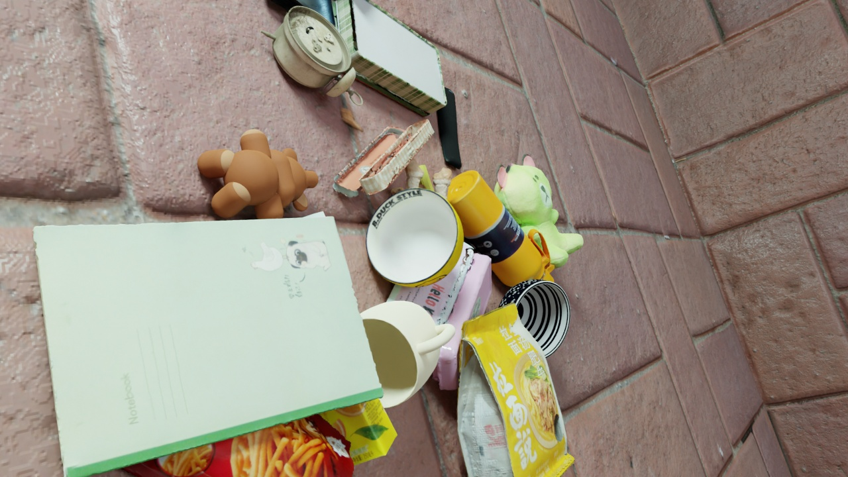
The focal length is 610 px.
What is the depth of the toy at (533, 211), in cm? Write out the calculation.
Edge pixels: (499, 167), (568, 258)
True span across the line of sight: about 19.5 cm
Apparent span = sqrt((568 - 499)^2 + (258 - 167)^2) = 114 px
Depth = focal length * true span / apparent span = 610 * 19.5 / 114 = 104.3 cm
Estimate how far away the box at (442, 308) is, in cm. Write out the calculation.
Edge pixels: (394, 286), (456, 389)
True span across the line of sight: about 15.3 cm
Apparent span = sqrt((456 - 394)^2 + (389 - 286)^2) = 120 px
Depth = focal length * true span / apparent span = 610 * 15.3 / 120 = 77.8 cm
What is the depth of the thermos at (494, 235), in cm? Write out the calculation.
Edge pixels: (458, 174), (552, 281)
True span across the line of sight: about 21.8 cm
Apparent span = sqrt((552 - 458)^2 + (281 - 174)^2) = 142 px
Depth = focal length * true span / apparent span = 610 * 21.8 / 142 = 93.6 cm
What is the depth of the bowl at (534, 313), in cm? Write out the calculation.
Edge pixels: (509, 288), (561, 344)
True span across the line of sight: about 11.5 cm
Apparent span = sqrt((561 - 509)^2 + (344 - 288)^2) = 76 px
Depth = focal length * true span / apparent span = 610 * 11.5 / 76 = 92.3 cm
